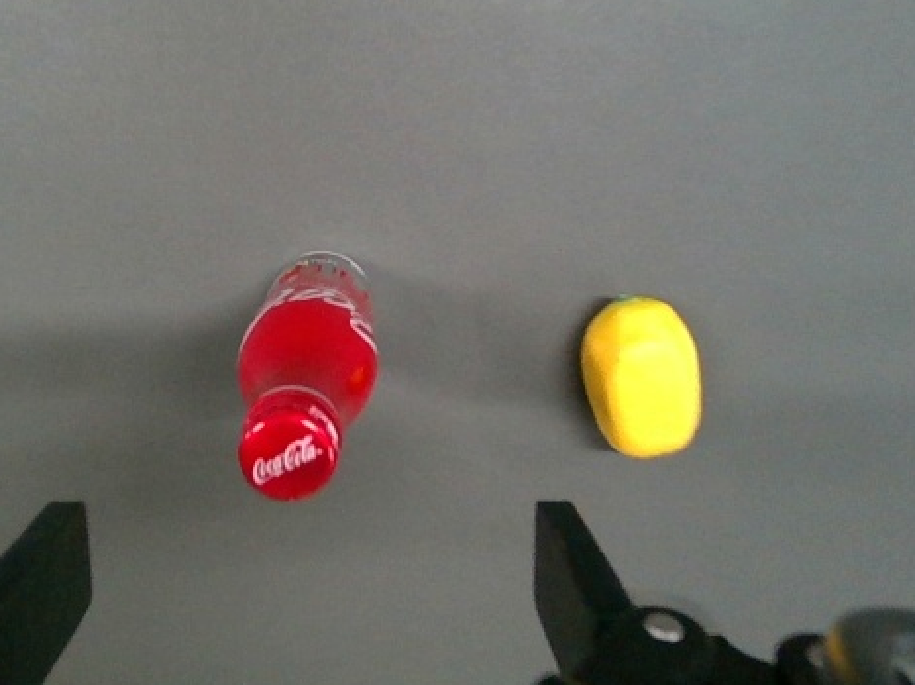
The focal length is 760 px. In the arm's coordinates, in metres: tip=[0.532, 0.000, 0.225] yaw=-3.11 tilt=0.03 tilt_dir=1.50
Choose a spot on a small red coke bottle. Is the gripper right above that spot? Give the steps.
Small red coke bottle: at (309, 344)
Where the gripper would land: (317, 414)
Error right in the picture: about -0.006 m
Error up in the picture: about 0.008 m
Picture right, in the arm's axes = (cos(yaw), sin(yaw)) = (cos(-3.11), sin(-3.11)) = (-1.000, -0.032)
Picture up, in the arm's axes = (-sin(yaw), cos(yaw)) = (0.032, -1.000)
Move = error right * picture right + error up * picture up = -0.006 * (-1.000, -0.032) + 0.008 * (0.032, -1.000) = (0.006, -0.008) m
Goal = tip + move = (0.532, 0.000) + (0.006, -0.008) = (0.538, -0.008) m
Distance to move = sqrt(0.006^2 + (-0.008)^2) = 0.010 m
Lined up (within 0.02 m)? 0.010 < 0.02, so yes
